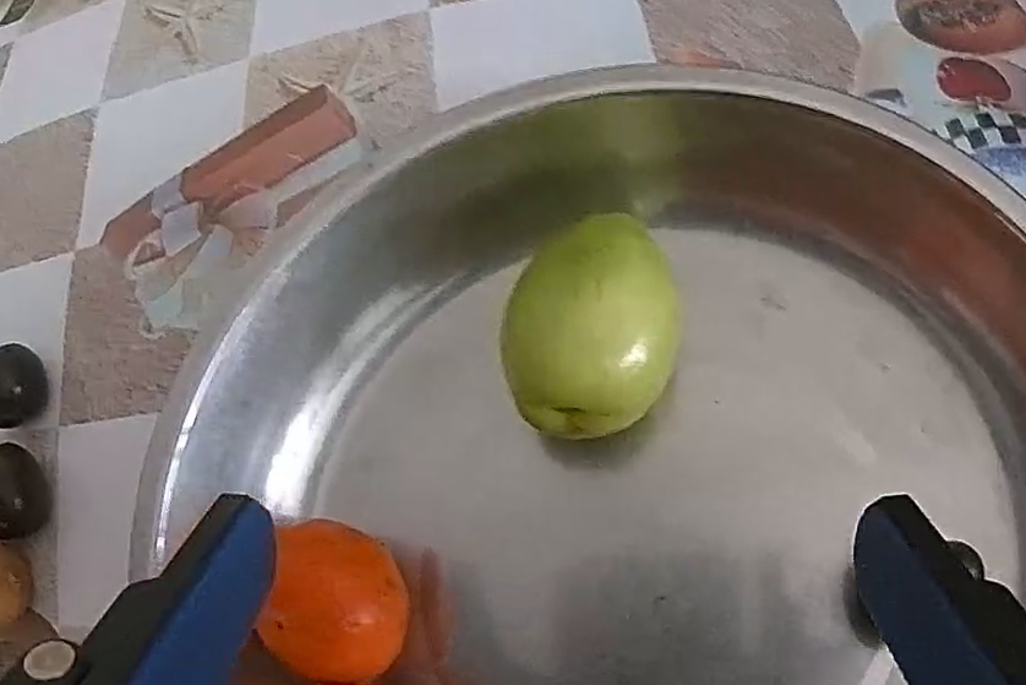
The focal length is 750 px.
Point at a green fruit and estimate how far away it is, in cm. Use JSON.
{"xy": [594, 311], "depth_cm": 15.0}
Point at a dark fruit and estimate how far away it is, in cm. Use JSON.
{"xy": [9, 384], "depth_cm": 17.9}
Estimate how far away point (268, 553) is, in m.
0.107
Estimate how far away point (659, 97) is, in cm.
17.4
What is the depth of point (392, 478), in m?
0.174
